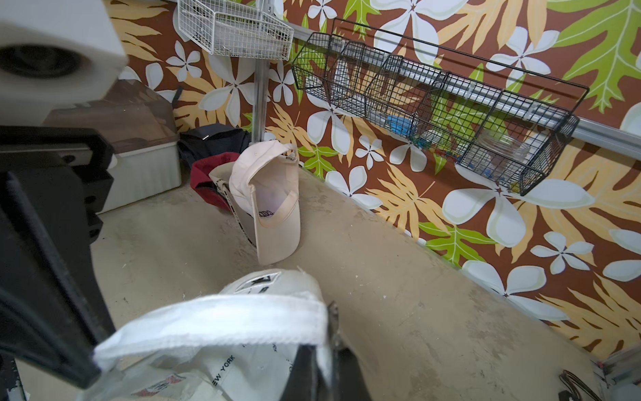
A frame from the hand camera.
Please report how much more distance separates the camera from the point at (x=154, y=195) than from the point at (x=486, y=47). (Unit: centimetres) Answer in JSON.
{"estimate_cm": 12.0}

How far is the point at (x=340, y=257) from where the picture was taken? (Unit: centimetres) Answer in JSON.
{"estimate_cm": 56.9}

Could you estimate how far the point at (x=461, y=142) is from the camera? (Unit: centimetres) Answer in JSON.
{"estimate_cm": 55.9}

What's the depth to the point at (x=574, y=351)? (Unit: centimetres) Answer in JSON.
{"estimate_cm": 51.0}

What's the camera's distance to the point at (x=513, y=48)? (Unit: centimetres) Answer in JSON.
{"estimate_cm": 44.6}

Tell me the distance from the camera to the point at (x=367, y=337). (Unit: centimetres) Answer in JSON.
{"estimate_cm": 43.2}

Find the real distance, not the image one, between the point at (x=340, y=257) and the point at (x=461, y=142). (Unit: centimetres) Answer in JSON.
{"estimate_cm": 39.3}

